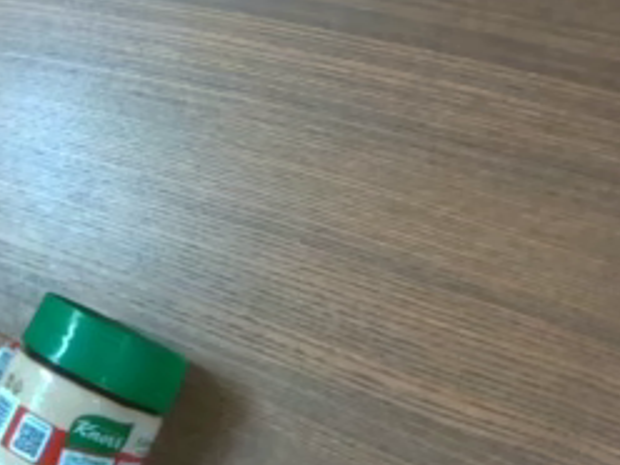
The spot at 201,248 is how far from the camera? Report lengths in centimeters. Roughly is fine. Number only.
37
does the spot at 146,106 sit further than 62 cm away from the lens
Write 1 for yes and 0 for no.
0
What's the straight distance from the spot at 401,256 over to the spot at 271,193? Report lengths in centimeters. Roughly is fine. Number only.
6
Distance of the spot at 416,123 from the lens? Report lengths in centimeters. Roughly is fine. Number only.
36
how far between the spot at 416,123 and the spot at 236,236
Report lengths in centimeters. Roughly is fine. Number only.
9
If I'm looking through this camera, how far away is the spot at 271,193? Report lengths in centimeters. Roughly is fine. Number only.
37
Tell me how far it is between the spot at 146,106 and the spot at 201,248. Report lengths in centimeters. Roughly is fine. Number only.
8
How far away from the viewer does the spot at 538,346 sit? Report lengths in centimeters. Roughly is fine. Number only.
33
